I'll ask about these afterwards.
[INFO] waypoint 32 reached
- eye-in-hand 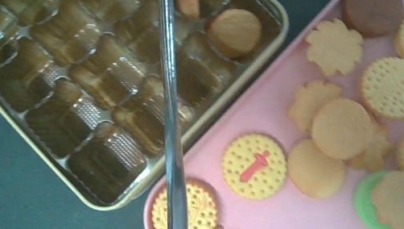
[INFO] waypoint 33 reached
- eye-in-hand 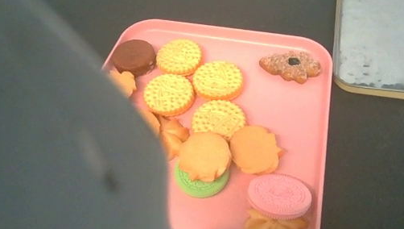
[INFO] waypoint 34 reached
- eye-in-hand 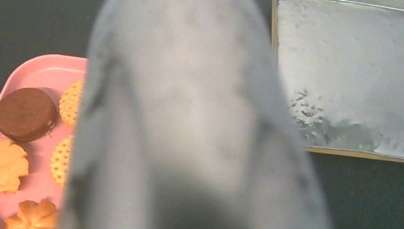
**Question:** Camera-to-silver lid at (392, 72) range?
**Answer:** 32.7 cm from the camera.

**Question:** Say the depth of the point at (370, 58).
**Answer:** It's 33.3 cm away.

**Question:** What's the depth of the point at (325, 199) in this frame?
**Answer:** Estimated at 26.5 cm.

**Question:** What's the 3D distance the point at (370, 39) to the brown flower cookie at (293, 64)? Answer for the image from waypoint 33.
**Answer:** I get 8.8 cm.

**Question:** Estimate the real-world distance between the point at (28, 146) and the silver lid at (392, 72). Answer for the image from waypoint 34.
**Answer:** It comes to 31.9 cm.

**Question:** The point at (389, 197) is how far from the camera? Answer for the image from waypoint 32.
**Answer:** About 24.8 cm.

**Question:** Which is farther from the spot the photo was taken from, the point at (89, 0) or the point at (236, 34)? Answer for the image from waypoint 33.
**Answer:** Farther: the point at (89, 0)

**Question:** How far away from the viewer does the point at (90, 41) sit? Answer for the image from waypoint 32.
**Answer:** The depth is 26.8 cm.

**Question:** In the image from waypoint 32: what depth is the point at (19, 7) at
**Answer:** 25.5 cm or so.

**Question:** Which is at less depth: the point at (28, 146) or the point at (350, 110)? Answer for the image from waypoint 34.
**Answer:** The nearer one is the point at (28, 146).

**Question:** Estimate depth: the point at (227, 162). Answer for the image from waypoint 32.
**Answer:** Around 26.5 cm.

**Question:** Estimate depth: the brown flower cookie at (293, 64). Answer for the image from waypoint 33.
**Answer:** The camera is 34.3 cm from the brown flower cookie at (293, 64).

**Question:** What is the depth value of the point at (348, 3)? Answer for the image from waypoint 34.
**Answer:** Estimated at 37.0 cm.

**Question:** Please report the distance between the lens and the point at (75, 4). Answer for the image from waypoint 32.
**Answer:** Its depth is about 24.6 cm.

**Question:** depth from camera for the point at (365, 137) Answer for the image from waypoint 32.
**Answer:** That's 25.3 cm.

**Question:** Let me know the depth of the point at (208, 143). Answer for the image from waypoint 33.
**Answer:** Looks like 27.6 cm.

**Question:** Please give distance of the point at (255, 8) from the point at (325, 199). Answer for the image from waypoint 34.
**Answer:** I get 19.8 cm.

